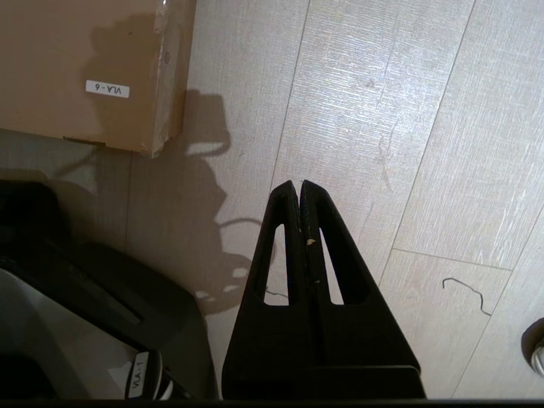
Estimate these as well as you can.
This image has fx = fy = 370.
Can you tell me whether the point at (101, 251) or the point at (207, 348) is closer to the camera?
The point at (101, 251)

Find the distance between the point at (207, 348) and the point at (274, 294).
Around 143 millimeters

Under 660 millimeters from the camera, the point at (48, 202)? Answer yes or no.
Yes

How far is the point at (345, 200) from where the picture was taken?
Around 520 millimeters

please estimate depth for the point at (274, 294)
Around 570 millimeters

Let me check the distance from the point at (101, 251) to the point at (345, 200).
Around 347 millimeters

